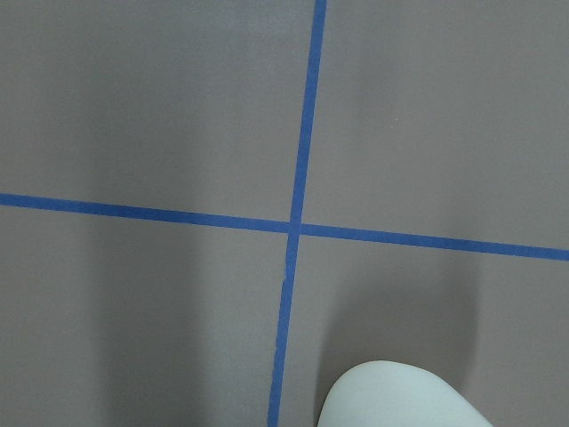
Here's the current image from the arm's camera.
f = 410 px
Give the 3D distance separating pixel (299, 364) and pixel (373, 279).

4.0 inches

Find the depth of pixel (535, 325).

15.1 inches

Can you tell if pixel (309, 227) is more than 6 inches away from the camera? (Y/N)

Y

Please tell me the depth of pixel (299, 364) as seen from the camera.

14.6 inches

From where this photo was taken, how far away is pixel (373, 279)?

14.5 inches

